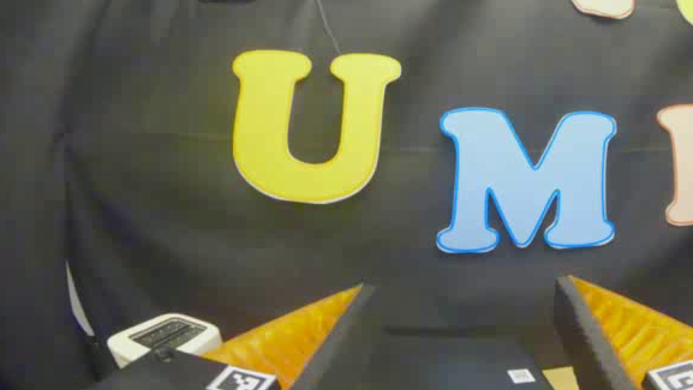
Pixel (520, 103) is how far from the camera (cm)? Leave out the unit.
68.4
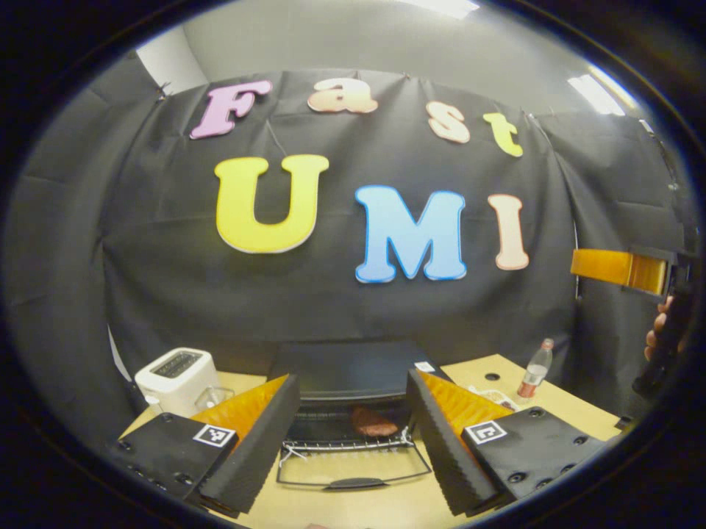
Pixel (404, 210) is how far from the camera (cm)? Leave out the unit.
69.5
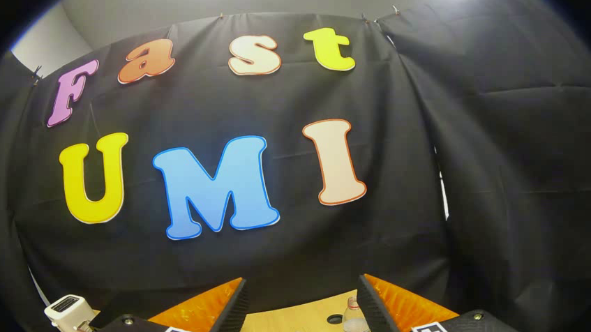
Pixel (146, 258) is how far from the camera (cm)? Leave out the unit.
51.9
